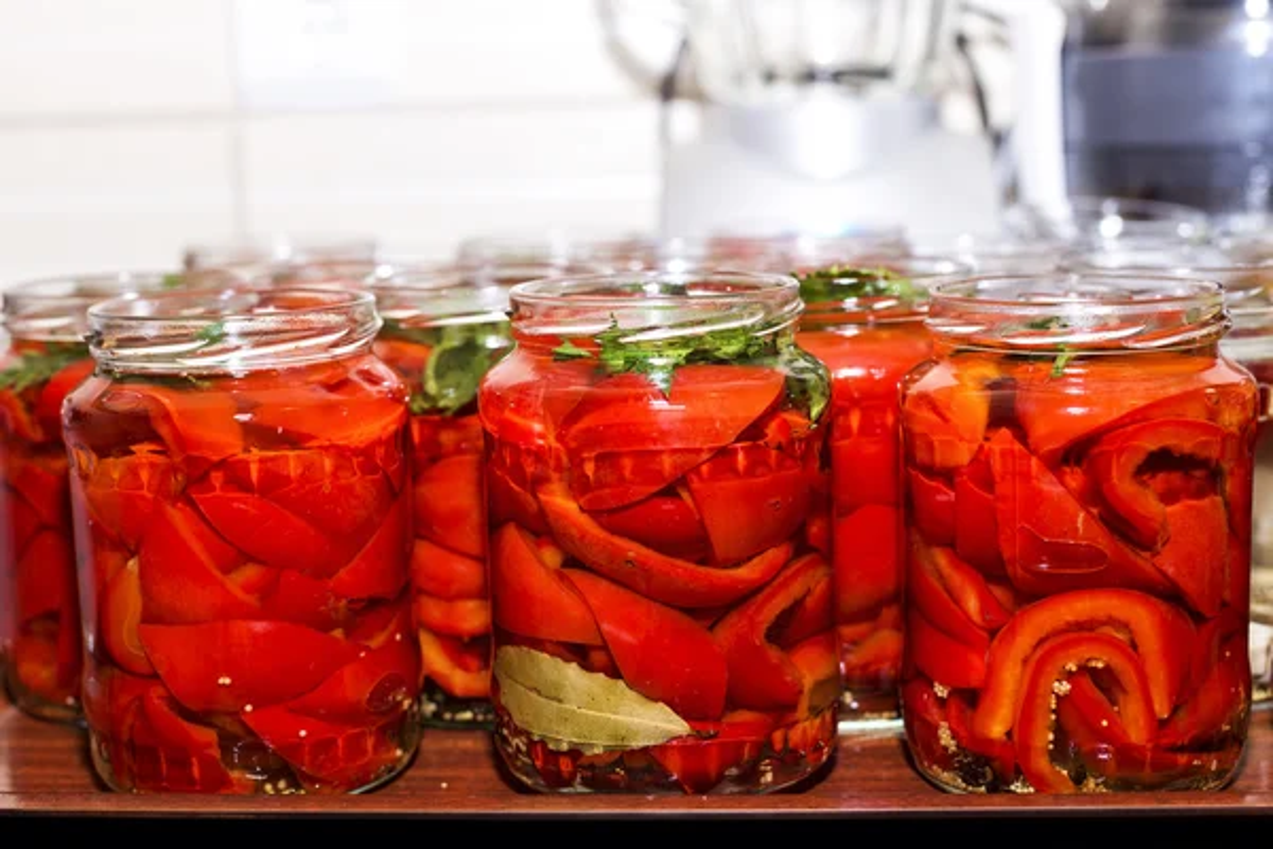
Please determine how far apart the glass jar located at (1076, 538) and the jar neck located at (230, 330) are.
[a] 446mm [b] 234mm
b
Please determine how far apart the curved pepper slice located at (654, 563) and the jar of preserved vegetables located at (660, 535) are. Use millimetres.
7mm
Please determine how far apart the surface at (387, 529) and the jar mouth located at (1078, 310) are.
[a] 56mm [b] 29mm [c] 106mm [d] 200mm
d
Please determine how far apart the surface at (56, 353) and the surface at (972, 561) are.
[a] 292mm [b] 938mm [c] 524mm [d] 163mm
a
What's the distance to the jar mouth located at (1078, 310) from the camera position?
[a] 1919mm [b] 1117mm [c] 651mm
c
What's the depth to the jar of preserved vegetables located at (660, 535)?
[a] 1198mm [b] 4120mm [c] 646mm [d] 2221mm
c
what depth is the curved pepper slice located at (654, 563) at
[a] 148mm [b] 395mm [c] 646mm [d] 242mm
c
